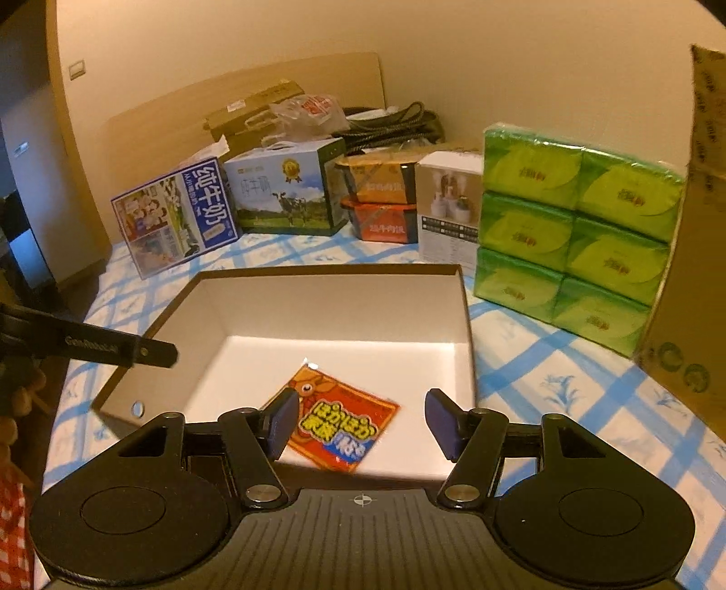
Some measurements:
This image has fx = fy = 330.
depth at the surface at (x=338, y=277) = 39.5 cm
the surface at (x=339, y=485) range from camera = 18.2 cm
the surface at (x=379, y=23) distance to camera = 123.3 cm
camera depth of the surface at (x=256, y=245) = 76.6 cm
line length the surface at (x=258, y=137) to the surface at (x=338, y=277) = 97.5 cm
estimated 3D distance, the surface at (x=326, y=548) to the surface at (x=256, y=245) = 78.9 cm
